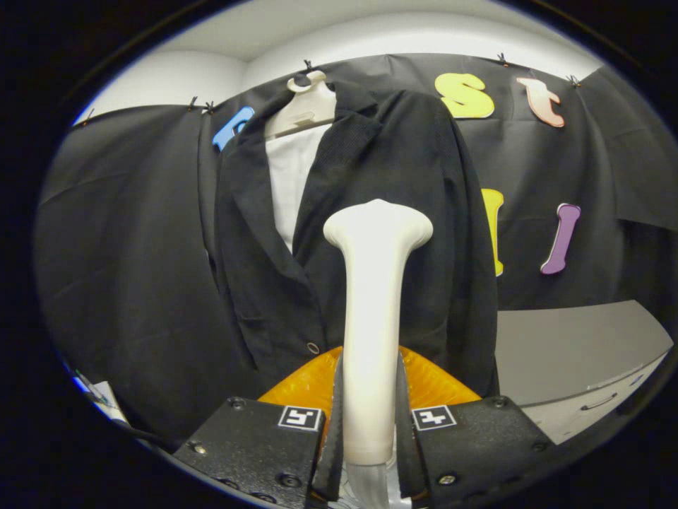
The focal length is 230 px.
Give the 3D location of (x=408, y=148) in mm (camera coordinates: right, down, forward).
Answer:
(78, -145, 234)

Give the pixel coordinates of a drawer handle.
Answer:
(597, 402)

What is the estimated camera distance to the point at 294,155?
292mm

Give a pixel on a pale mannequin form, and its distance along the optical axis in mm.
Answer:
[304,106], 285 mm

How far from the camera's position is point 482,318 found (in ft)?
0.750

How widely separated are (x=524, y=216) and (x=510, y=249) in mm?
136

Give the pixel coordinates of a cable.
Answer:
(147, 436)

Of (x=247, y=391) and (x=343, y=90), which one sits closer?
(x=343, y=90)

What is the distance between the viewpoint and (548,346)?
24.1 centimetres

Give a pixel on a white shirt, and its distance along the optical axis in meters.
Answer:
(289, 177), 0.300 meters

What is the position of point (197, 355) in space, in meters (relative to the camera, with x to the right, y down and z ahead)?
(-0.702, 0.535, 0.814)

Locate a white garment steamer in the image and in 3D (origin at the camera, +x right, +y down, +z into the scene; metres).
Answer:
(372, 311), at (0.018, 0.037, 0.125)

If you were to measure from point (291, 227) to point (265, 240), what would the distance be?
42mm

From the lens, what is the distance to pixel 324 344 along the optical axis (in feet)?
0.972

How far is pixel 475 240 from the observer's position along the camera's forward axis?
8.93 inches

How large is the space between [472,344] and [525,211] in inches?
23.42

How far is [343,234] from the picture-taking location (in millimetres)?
162

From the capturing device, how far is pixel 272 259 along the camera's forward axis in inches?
11.30

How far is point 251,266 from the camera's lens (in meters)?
0.326

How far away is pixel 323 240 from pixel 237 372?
116.4 centimetres

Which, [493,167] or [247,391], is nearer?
[493,167]

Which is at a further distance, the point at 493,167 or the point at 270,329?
the point at 493,167

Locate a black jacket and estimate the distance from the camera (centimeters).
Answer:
(419,170), 23.4 centimeters
